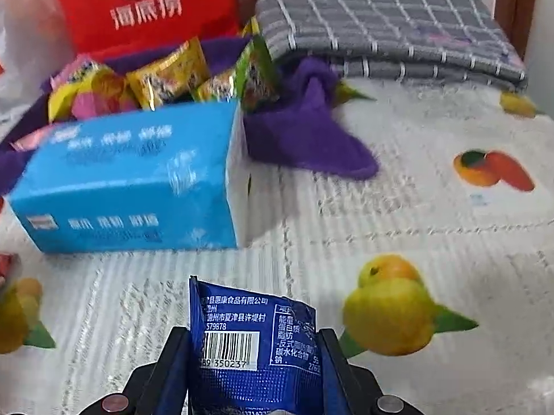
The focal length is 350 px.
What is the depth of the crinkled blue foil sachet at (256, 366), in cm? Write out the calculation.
True size ≈ 3.8 cm
Opposite edges: (191, 365), (320, 367)
Size in pixels = sqrt((320 - 191)^2 + (367 - 365)^2) = 129 px
Distance from the camera = focal length * true size / size in pixels = 350 * 3.8 / 129 = 10.3 cm
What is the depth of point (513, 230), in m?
0.198
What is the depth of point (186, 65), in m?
0.306
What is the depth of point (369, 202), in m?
0.229
